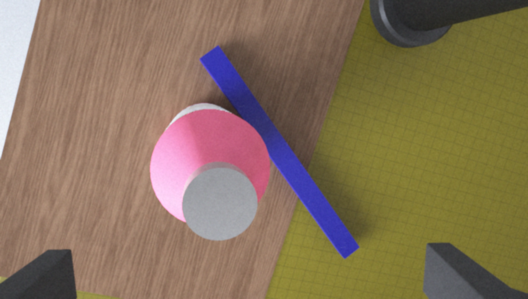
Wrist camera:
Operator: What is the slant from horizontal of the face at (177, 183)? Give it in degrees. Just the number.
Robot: 64
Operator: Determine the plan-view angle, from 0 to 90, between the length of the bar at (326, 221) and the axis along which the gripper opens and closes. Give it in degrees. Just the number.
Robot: 55
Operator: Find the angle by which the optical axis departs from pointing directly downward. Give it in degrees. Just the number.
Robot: 14
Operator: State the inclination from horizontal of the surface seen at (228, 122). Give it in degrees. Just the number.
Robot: 64
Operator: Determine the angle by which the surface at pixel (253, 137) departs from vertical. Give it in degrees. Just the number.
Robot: 26
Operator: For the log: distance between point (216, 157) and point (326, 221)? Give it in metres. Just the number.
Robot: 0.23
